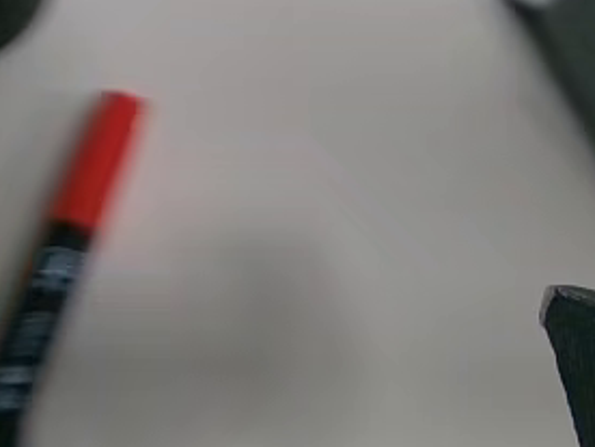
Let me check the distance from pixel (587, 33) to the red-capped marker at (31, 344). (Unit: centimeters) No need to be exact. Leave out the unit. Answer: 15
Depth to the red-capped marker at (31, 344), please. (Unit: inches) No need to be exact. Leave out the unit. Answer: 5
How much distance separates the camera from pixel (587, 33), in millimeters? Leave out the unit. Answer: 209
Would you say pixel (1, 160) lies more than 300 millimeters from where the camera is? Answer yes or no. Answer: no
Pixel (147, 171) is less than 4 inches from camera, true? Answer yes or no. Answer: no
